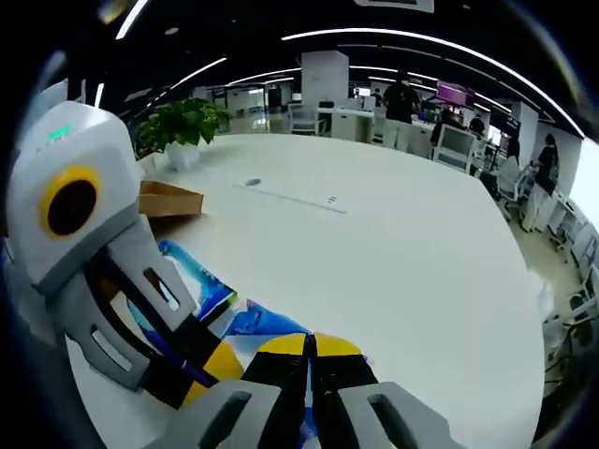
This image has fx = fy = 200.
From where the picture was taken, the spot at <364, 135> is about 9.2 feet away.
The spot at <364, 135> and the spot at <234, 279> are 10.8 feet apart.
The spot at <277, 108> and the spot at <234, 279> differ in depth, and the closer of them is the spot at <234, 279>.
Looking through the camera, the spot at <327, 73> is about 12.4 feet away.
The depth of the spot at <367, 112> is 8.7 feet.
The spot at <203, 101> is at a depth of 1.8 feet.
